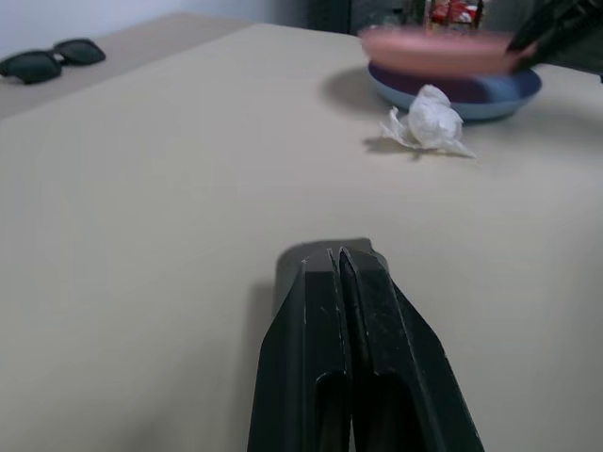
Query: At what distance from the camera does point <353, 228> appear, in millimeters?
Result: It's 247 millimeters away.
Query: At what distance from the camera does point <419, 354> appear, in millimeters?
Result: It's 61 millimeters away.
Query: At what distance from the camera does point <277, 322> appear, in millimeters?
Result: It's 68 millimeters away.
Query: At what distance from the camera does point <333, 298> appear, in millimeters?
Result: It's 70 millimeters away.
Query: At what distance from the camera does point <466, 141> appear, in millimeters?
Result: It's 338 millimeters away.
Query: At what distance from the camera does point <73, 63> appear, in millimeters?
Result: It's 517 millimeters away.
